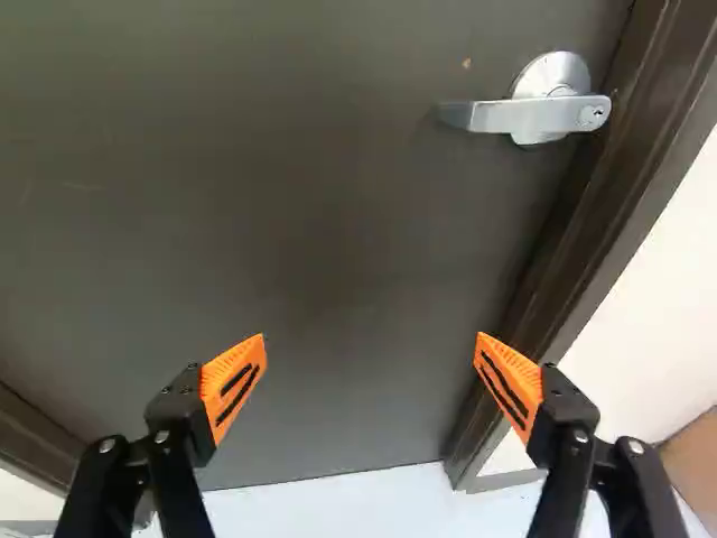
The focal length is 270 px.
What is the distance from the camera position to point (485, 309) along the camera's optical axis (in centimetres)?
45.3

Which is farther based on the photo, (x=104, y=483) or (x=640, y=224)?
(x=640, y=224)

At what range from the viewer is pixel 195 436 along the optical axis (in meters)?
0.113

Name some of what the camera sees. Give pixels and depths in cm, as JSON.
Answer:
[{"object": "silver lever handle", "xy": [528, 113], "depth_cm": 21.8}]

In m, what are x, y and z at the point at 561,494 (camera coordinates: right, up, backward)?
(0.062, -0.069, -0.083)

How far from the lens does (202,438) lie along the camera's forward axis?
11.6 cm

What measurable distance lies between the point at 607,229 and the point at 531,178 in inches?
3.95

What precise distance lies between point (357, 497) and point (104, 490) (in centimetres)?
94.9

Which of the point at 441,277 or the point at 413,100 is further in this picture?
the point at 441,277

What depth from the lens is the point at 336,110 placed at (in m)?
0.262

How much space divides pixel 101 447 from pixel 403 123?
318mm

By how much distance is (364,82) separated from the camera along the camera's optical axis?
0.823ft

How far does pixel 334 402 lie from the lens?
58.6 centimetres

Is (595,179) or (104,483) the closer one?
(104,483)

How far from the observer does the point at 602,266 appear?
31.1 cm

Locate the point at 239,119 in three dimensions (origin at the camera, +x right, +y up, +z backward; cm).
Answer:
(-12.6, 15.6, -25.8)

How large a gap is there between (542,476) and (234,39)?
1259 mm

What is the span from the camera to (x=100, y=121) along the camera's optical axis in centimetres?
24.6
